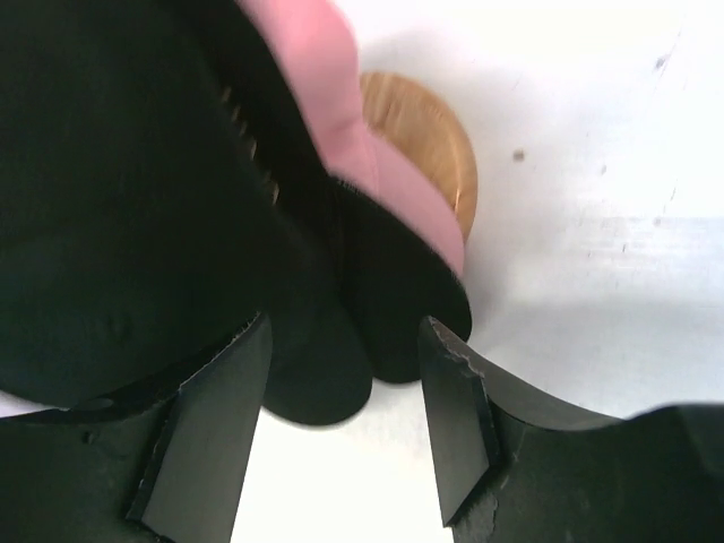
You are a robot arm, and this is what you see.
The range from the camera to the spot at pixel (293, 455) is 375mm.
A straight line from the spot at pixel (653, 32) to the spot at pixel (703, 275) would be 115mm long.
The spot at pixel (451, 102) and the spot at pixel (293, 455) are 301mm apart.
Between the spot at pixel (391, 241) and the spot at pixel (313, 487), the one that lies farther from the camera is the spot at pixel (313, 487).
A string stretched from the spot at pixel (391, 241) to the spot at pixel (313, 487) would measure 260mm.
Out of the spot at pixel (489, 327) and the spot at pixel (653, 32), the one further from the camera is the spot at pixel (489, 327).
